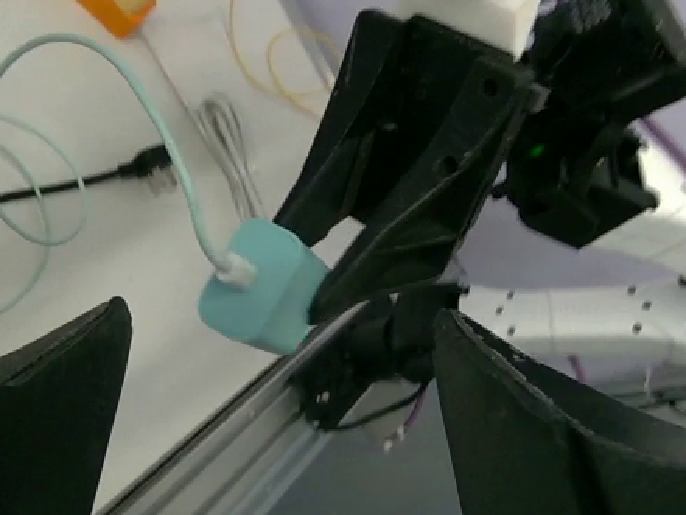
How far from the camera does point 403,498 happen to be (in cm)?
68.1

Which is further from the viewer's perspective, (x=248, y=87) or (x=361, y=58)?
(x=248, y=87)

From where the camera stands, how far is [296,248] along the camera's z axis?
0.693ft

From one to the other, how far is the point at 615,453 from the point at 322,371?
1.852 ft

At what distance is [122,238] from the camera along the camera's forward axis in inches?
20.21

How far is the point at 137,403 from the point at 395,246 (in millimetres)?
322

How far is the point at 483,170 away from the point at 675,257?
235mm

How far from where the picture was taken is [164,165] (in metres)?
0.536

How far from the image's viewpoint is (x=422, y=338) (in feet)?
1.860

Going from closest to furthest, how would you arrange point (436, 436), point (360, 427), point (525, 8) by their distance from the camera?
1. point (525, 8)
2. point (360, 427)
3. point (436, 436)

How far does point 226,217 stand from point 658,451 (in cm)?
56.3

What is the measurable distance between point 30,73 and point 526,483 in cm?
52.8

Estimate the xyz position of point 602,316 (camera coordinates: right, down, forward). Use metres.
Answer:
(0.219, 0.050, 0.527)

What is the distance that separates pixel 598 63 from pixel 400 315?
341 millimetres

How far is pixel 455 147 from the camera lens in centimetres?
23.7

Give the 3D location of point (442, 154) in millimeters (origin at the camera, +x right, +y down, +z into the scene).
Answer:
(38, -40, 238)

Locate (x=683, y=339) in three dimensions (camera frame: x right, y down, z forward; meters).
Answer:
(0.269, 0.065, 0.497)

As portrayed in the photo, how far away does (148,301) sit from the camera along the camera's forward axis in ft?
1.688

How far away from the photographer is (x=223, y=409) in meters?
0.554

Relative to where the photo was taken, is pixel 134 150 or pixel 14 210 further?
pixel 134 150

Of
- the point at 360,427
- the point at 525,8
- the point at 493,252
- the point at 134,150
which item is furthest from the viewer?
the point at 493,252

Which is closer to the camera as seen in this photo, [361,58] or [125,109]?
[361,58]

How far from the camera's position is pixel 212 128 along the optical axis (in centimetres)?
60.8
